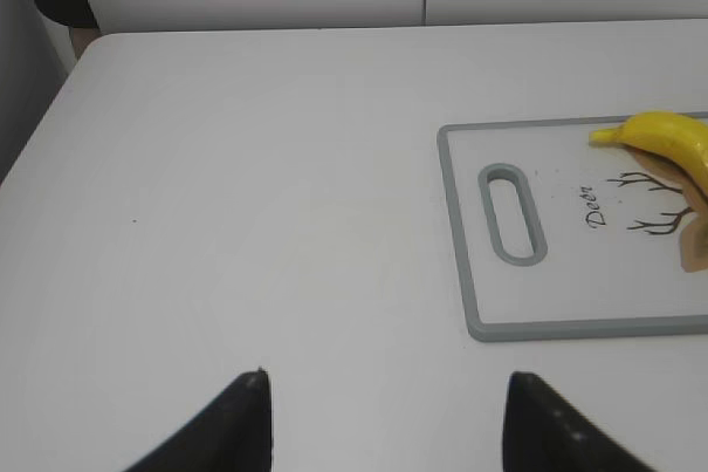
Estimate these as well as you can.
Fingertips to the cutting board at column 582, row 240, what's the distance? Report lengths in mm. Tell me briefly.
Answer: It measures 352 millimeters.
